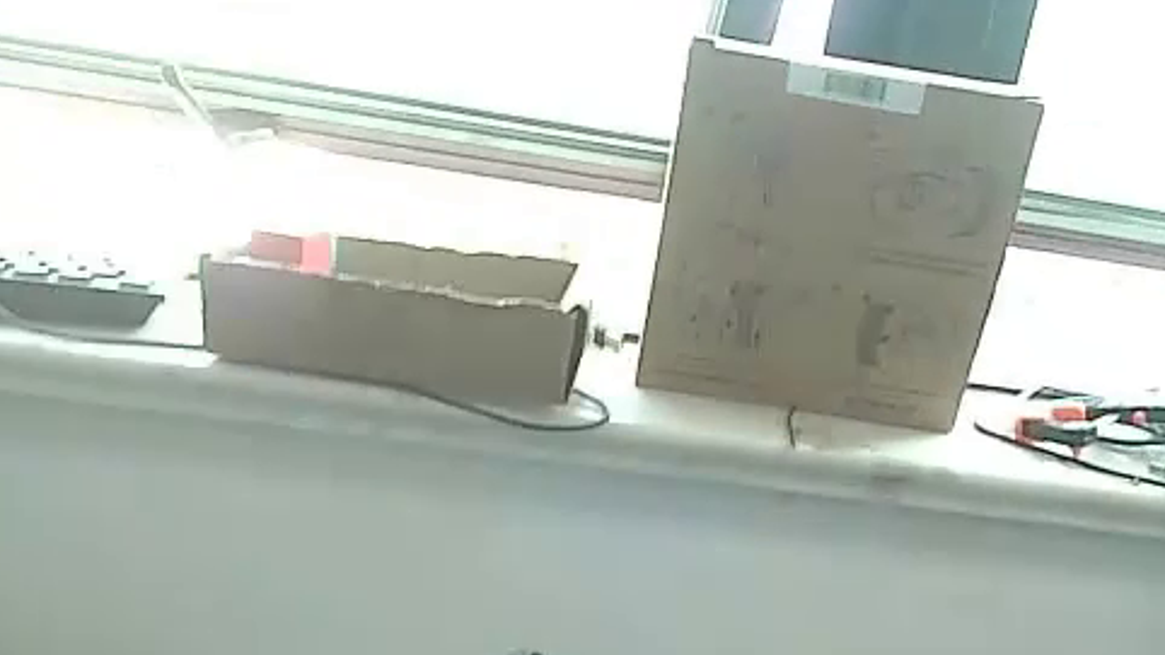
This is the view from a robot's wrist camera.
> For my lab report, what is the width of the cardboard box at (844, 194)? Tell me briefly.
Just about 16.6 cm.
